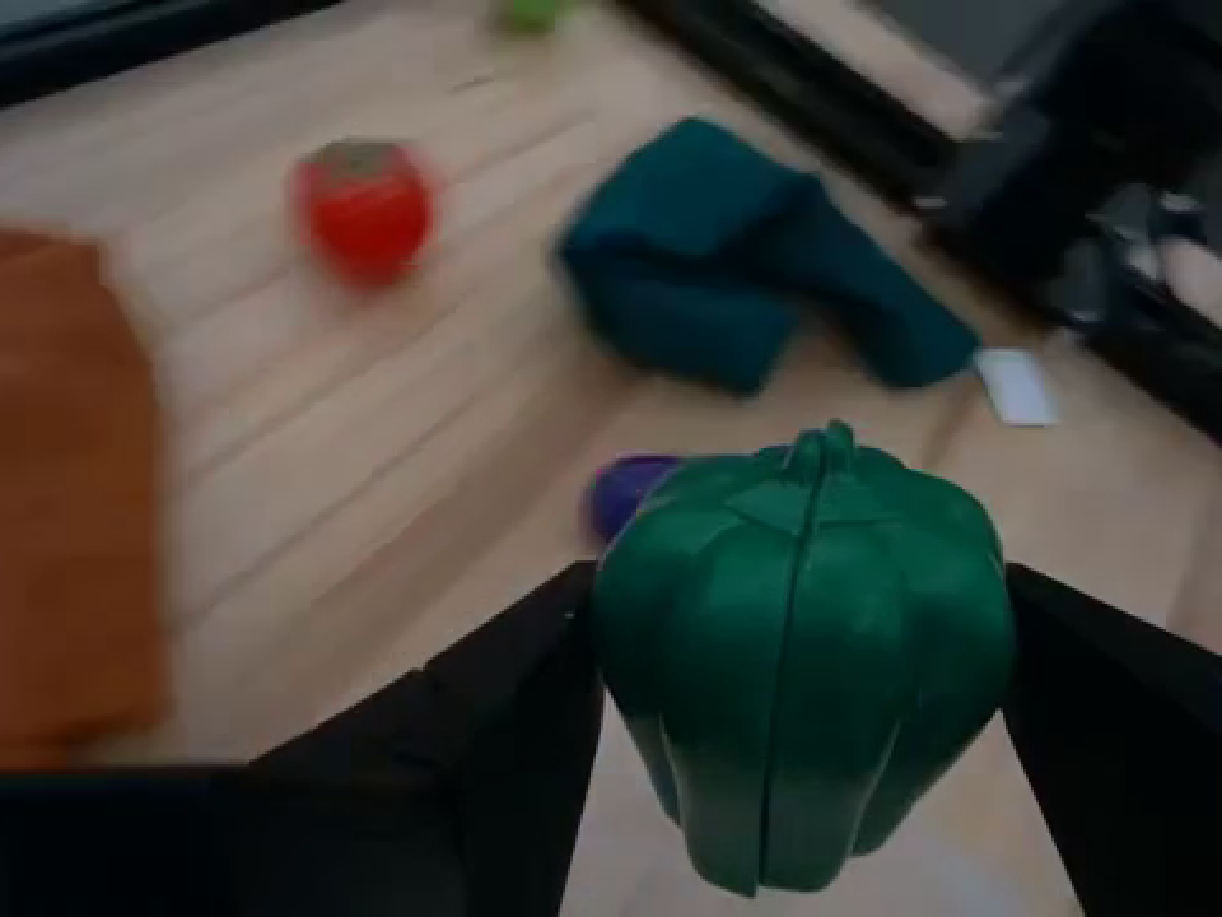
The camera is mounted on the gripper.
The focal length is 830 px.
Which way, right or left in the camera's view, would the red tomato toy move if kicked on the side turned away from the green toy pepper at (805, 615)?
Right.
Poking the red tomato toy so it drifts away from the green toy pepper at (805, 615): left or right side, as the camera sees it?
Right.
